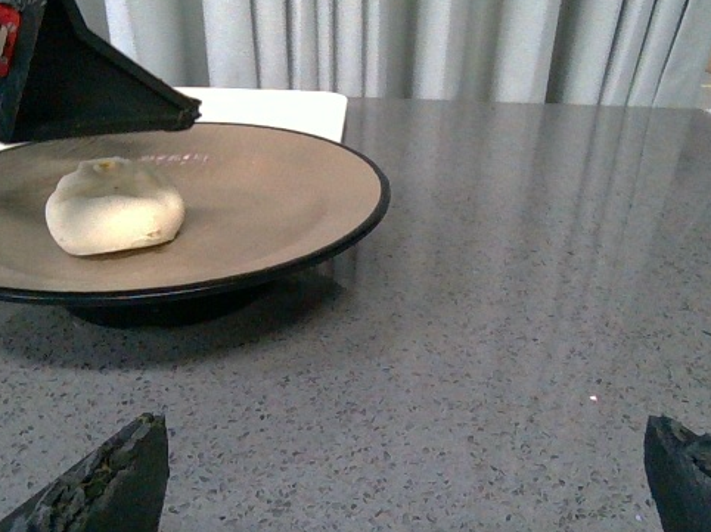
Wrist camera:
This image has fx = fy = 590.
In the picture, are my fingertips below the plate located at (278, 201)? yes
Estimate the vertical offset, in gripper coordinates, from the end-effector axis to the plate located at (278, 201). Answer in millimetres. down by 46
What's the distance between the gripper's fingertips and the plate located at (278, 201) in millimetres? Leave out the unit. 244
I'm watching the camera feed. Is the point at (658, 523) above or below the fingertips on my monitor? below
